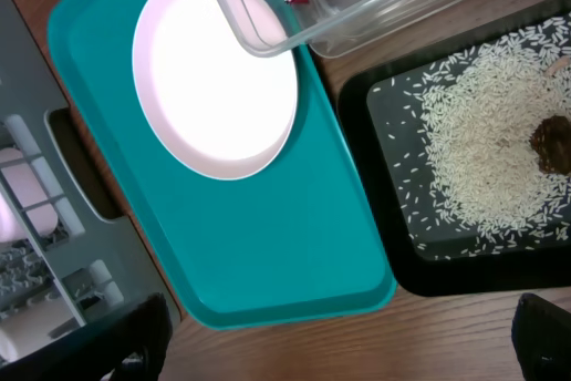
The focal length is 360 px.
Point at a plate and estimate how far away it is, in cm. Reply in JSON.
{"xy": [216, 92], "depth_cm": 35.0}
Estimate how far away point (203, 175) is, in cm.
39.6
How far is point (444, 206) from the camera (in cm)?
30.3
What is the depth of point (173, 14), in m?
0.34
